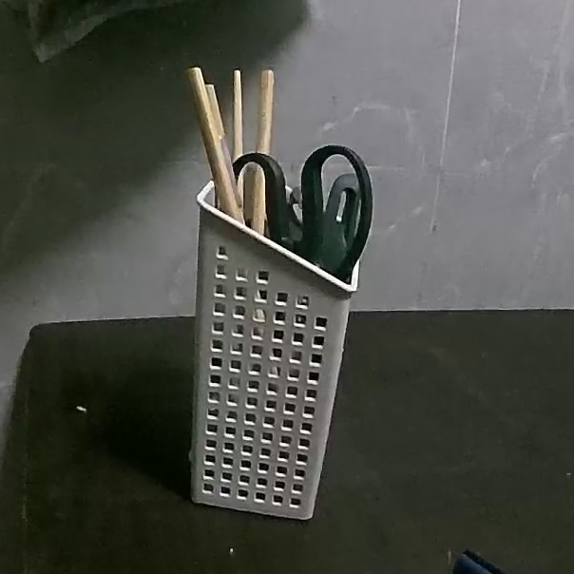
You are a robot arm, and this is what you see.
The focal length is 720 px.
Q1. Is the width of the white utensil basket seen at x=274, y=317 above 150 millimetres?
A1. No

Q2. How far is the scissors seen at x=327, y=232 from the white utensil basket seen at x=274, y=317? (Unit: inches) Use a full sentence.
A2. The white utensil basket seen at x=274, y=317 lies at a distance from the scissors seen at x=327, y=232 of about 2.6 inches.

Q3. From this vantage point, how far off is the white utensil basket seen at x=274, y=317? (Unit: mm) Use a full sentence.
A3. The camera is separated from the white utensil basket seen at x=274, y=317 by 343 millimetres.

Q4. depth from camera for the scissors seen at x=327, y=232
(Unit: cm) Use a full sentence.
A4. Looking through the camera, the scissors seen at x=327, y=232 is about 37.3 centimetres away.

